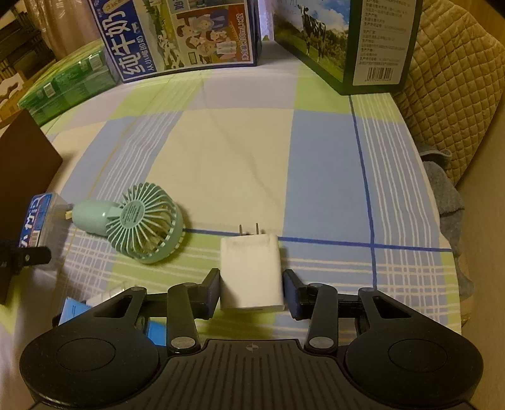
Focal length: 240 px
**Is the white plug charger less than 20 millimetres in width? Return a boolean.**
False

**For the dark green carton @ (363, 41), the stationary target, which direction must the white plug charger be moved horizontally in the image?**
Right

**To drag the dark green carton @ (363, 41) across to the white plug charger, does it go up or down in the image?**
Down

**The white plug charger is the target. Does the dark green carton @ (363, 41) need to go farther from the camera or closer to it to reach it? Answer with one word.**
Closer

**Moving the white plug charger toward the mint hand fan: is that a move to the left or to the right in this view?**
Left

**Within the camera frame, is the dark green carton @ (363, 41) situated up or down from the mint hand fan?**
Up

